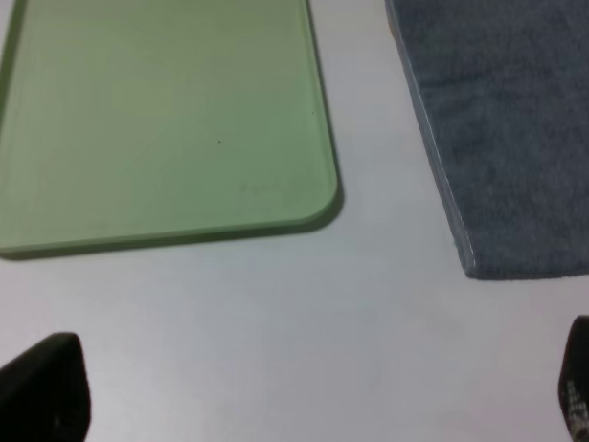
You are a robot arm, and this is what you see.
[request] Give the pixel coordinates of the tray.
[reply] (163, 108)
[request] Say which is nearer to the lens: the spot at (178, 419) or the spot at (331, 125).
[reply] the spot at (178, 419)
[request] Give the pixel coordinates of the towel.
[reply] (516, 119)
